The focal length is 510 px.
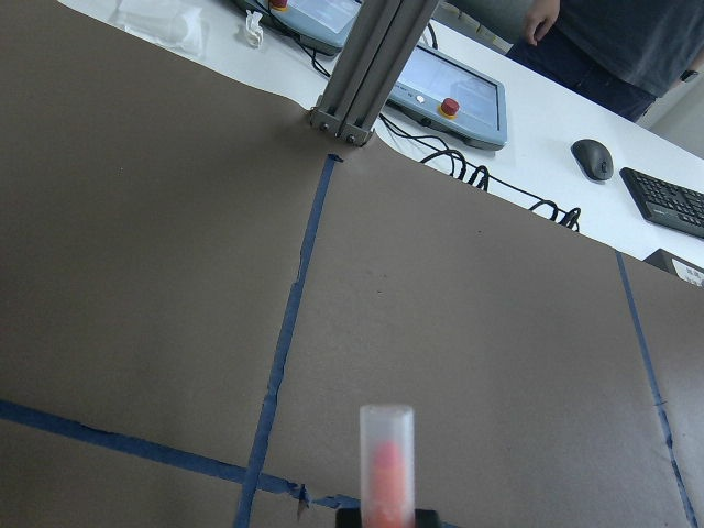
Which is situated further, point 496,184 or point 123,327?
point 496,184

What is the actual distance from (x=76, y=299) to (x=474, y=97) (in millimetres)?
802

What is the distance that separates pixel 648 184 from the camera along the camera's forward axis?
1051 millimetres

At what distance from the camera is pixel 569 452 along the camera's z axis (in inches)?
17.55

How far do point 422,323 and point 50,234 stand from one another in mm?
311

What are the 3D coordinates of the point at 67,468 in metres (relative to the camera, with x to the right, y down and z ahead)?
(-0.163, 0.116, 0.292)

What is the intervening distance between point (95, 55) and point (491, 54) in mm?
926

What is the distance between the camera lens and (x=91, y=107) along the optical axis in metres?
0.46

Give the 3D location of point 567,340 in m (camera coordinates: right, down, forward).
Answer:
(0.225, 0.078, 0.534)

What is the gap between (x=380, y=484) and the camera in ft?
0.48

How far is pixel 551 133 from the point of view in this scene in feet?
3.46

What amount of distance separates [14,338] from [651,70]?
1.41 m

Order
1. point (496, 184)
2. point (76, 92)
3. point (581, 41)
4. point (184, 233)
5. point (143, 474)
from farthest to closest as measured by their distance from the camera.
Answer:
point (581, 41) > point (496, 184) > point (76, 92) > point (184, 233) > point (143, 474)

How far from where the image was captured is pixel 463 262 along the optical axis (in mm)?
541

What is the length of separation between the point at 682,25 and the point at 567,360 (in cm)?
106.3

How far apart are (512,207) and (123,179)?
0.45m

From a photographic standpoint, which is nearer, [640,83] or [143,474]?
[143,474]

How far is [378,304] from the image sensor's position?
1.507 ft

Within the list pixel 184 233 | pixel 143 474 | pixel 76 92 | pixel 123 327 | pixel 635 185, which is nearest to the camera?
pixel 143 474

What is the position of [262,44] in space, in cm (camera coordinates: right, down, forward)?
(-14.3, -35.5, 81.8)

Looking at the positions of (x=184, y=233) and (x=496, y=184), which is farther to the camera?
(x=496, y=184)

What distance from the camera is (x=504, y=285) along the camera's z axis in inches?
21.43

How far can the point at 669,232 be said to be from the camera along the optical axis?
100.1 centimetres
